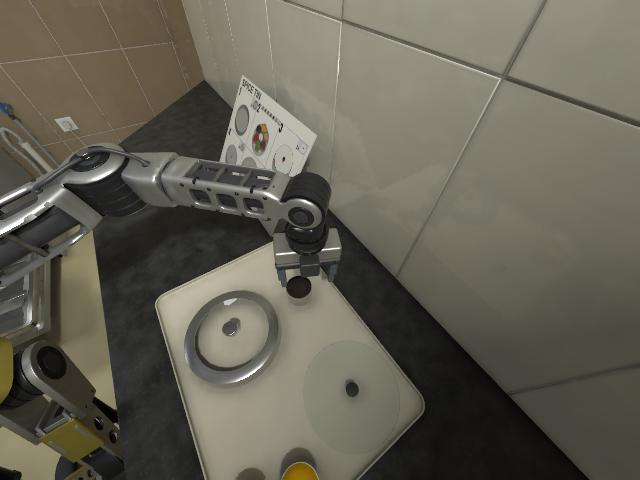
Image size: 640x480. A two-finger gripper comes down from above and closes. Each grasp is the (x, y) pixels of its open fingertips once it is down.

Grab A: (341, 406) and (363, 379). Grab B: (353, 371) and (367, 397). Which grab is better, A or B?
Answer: A

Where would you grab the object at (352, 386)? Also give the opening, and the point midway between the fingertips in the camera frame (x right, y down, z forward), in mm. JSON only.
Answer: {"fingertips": [[343, 381], [359, 400]], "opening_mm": 43, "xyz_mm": [60, 287, 470]}

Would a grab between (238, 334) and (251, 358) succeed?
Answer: No

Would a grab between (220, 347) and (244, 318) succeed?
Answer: Yes

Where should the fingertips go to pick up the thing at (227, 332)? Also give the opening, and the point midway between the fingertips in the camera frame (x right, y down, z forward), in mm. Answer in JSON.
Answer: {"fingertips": [[223, 341], [243, 324]], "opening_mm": 50, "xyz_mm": [-180, 194, 513]}

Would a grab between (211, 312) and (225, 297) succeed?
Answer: No

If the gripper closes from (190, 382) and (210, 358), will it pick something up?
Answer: Yes

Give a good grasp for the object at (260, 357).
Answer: [[187, 376], [208, 358]]

